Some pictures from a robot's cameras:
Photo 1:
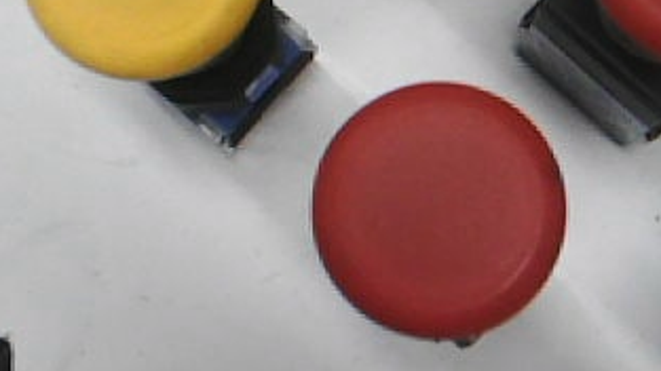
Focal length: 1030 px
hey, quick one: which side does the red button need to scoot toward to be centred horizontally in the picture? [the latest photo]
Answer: left
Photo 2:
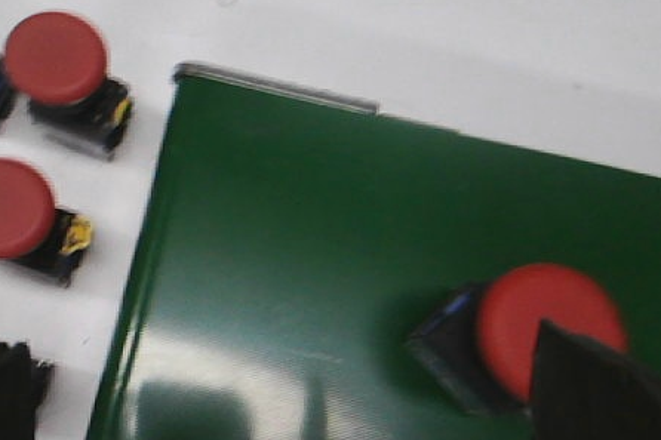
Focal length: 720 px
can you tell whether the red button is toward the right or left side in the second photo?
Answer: left
